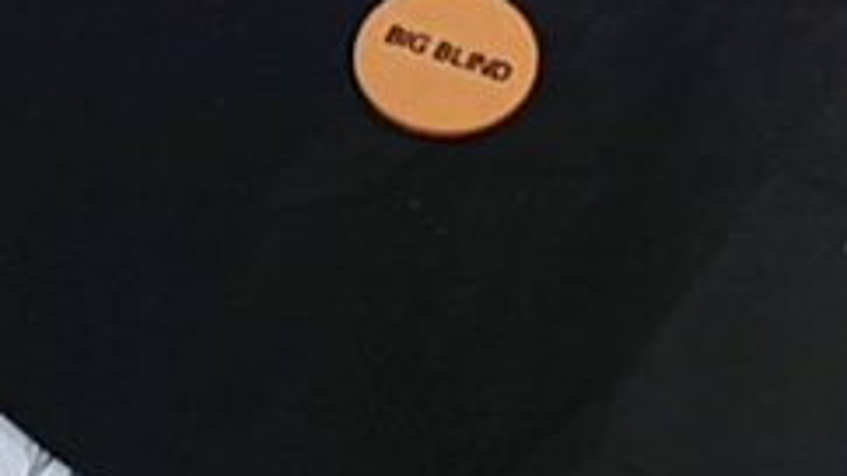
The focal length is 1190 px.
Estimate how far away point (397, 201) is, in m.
0.29
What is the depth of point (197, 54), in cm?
31.0
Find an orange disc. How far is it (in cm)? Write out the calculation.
Pixel: (446, 50)
Opposite edges: (355, 59), (537, 59)
Span in pixels = 537 - 355 = 182 px
Real span ~ 4.8 cm
Depth = focal length * real span / span in pixels = 1190 * 4.8 / 182 = 31.4 cm
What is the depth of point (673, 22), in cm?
31.7
